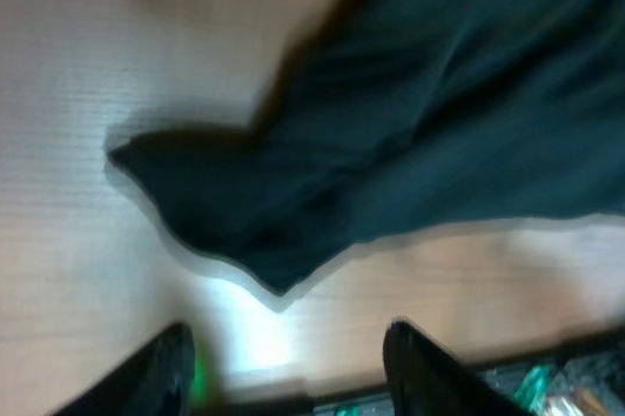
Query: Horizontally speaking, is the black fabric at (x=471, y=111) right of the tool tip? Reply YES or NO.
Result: YES
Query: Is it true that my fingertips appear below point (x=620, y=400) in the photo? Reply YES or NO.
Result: NO
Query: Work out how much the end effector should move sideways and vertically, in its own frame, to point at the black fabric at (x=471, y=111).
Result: right: 0.111 m, up: 0.021 m
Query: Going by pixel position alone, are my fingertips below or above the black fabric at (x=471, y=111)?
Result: below
